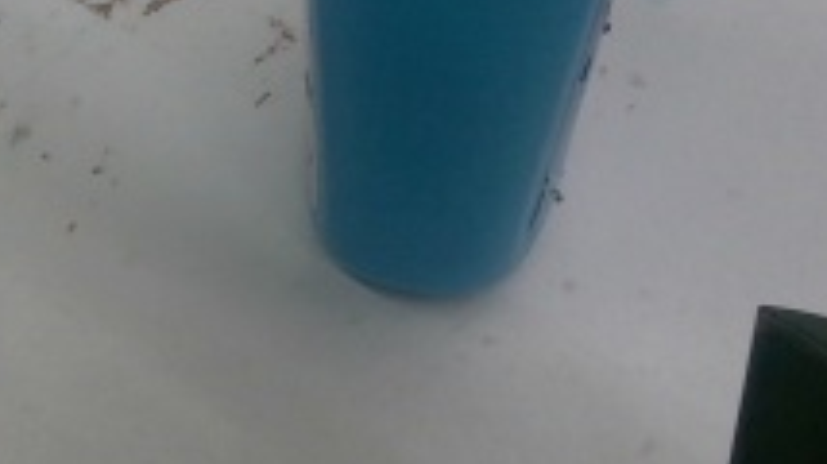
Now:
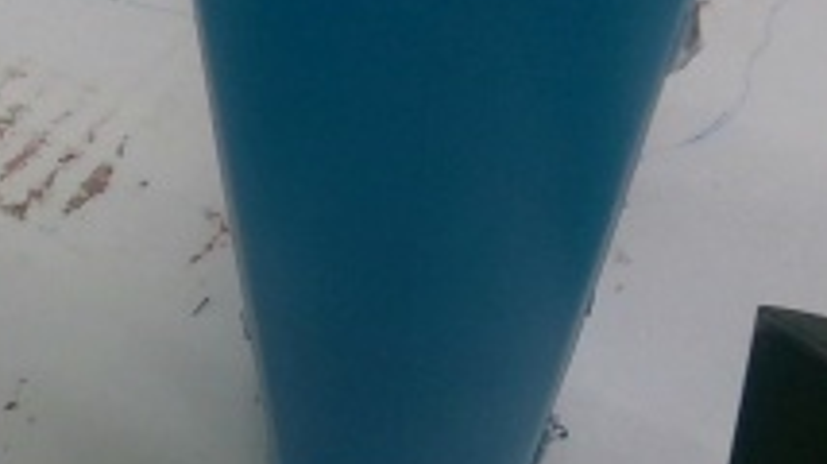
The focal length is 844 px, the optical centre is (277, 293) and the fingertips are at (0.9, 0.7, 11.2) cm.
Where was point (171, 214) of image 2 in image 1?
[240, 20]
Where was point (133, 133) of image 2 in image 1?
out of view
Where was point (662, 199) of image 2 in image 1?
[685, 33]
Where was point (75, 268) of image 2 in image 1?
[153, 61]
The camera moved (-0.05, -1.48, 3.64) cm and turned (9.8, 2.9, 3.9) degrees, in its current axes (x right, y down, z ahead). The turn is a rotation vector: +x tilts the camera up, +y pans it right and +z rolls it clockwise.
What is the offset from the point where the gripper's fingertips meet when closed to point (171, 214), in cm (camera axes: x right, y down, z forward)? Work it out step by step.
Same point in image 1: (240, 20)
Lens distortion: small
Corrected for the turn = (240, 20) rotated by (-9.8, -2.9, -3.9) degrees = (186, 176)
Shift in y = 176 - 214 = -38 px
Pixels from centre = 176 - 293 = -117 px
Depth = (focal length * move down - pixels from centre * move ahead) / shift = (844 * (-1.48) - (-117) * 3.64) / (-38) = (-1249.12 - (-425.88)) / (-38) = -823.24 / (-38) = 21.7 cm
Right of the camera = (x - centre x) * depth / focal length = (171 - 277) * 21.7 / 844 = -2.7 cm
Down from the camera = (y - centre y) * depth / focal length = (214 - 293) * 21.7 / 844 = -2.0 cm
From the fingertips = (right, down, depth) - fingertips = (-2.7, -2.0, 21.7) - (0.9, 0.7, 11.2) = (-3.6, -2.7, 10.5) cm
Is that point where the fingertips would close? no
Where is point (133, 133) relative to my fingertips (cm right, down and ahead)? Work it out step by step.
Same point in image 1: out of view, so can't triangulate
Estimated depth ≈ 24.2 cm
Right of the camera = (x - centre x) * depth / focal length = (133 - 277) * 24.2 / 844 = -4.1 cm
Down from the camera = (y - centre y) * depth / focal length = (133 - 293) * 24.2 / 844 = -4.6 cm
From the fingertips = (right, down, depth) - fingertips = (-4.1, -4.6, 24.2) - (0.9, 0.7, 11.2) = (-5.0, -5.3, 13.0) cm
Is that point where the fingertips would close? no
